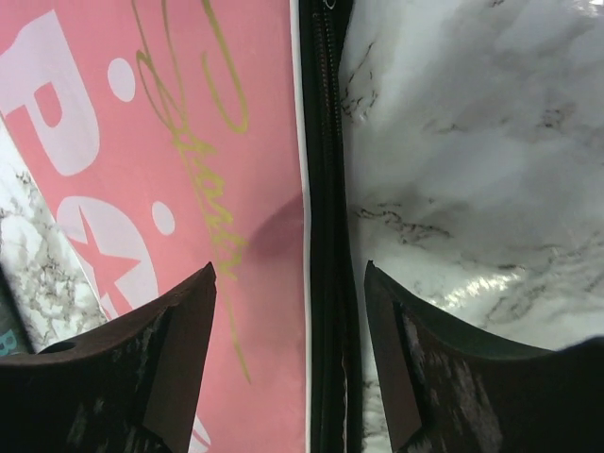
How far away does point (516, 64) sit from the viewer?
0.393ft

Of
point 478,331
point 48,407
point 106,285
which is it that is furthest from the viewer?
point 106,285

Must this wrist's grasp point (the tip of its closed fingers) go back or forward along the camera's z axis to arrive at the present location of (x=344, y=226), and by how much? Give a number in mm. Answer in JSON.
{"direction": "forward", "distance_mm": 19}

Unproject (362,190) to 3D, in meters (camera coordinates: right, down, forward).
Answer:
(0.026, -0.017, 0.163)

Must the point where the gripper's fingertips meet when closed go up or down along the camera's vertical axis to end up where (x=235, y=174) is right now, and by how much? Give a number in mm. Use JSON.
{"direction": "up", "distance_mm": 44}

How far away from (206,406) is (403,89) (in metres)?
0.218

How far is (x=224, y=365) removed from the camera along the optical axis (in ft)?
0.714

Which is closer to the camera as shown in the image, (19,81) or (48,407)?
(48,407)

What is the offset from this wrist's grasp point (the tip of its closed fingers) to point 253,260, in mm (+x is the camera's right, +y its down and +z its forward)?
(-19, -4, 32)

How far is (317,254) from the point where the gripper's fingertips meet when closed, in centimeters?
2.2

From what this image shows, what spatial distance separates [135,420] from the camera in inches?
3.12

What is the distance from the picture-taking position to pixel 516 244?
0.140 meters

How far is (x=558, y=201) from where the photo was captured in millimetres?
129

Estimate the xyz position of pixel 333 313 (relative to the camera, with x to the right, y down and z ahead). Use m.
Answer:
(0.014, 0.041, 0.180)

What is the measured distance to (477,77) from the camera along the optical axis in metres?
0.126

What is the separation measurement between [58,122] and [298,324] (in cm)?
17.2

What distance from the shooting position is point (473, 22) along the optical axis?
0.121m

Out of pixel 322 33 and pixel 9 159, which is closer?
pixel 322 33

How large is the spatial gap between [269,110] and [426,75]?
6.1 cm

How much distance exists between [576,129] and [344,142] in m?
0.081

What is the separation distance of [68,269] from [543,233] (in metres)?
0.352

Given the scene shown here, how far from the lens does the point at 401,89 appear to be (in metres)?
0.139

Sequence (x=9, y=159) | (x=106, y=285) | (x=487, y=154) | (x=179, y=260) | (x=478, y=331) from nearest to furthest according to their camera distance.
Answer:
(x=478, y=331) → (x=487, y=154) → (x=179, y=260) → (x=106, y=285) → (x=9, y=159)

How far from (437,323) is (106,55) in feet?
0.606

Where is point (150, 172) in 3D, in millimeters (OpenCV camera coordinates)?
(-79, -29, 189)

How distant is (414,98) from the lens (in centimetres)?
13.8

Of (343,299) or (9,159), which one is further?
(9,159)
